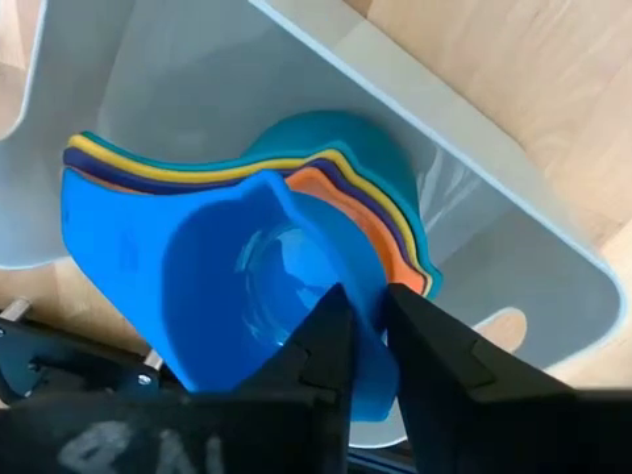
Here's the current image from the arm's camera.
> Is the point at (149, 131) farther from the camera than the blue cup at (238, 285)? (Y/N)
Y
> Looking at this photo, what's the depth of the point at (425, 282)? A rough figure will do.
Around 0.15 meters.
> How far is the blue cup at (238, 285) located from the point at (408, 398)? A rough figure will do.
roughly 0.07 meters
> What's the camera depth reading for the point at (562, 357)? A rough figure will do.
Roughly 0.13 meters from the viewpoint.
